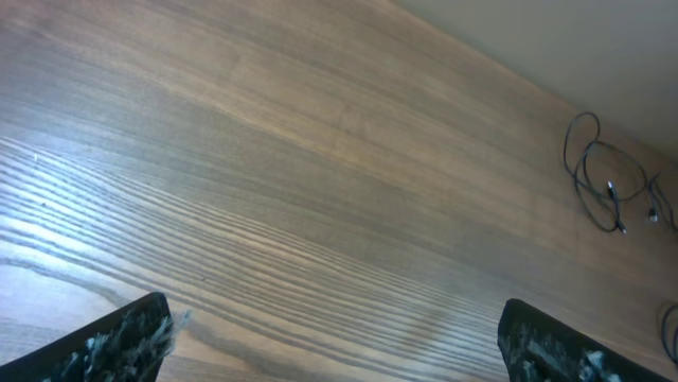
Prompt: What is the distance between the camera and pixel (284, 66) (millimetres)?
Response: The range from the camera to pixel (284, 66) is 499 millimetres.

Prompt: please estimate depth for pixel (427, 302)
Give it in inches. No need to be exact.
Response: In camera coordinates, pixel (427, 302) has a depth of 18 inches.

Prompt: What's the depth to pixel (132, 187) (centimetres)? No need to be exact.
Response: Looking through the camera, pixel (132, 187) is about 36 centimetres away.

